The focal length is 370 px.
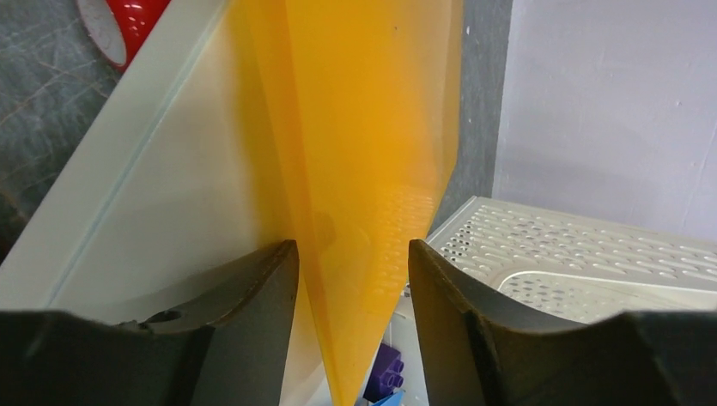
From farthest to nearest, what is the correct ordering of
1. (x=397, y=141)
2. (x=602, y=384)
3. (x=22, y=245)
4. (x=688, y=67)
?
1. (x=688, y=67)
2. (x=397, y=141)
3. (x=22, y=245)
4. (x=602, y=384)

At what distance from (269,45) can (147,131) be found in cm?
4.4

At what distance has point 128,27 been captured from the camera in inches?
4.14

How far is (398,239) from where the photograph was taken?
231 mm

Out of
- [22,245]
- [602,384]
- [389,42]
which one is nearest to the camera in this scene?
[602,384]

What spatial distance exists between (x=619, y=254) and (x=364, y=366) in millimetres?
296

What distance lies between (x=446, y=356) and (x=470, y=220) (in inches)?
14.30

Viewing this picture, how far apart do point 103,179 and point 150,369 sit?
2.24 inches

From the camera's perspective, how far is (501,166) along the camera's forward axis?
0.573 meters

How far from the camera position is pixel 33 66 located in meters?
0.113

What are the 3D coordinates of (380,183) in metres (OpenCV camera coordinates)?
(0.011, -0.010, 0.192)

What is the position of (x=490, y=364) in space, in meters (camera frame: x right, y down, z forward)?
(0.021, 0.026, 0.059)

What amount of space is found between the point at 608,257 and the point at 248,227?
36.1 centimetres

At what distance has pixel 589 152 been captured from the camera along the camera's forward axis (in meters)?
0.510

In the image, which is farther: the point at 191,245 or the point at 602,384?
the point at 191,245

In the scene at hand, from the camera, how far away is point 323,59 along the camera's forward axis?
5.04 inches

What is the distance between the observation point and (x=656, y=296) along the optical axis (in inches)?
15.89

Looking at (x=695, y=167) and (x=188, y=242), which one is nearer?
(x=188, y=242)

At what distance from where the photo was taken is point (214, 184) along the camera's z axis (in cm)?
10.8

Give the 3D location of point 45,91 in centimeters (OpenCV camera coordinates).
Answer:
(-9.9, -3.5, 11.6)

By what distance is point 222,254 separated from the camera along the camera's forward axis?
0.386ft

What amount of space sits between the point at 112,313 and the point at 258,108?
0.227 ft

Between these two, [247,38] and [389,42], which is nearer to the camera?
[247,38]
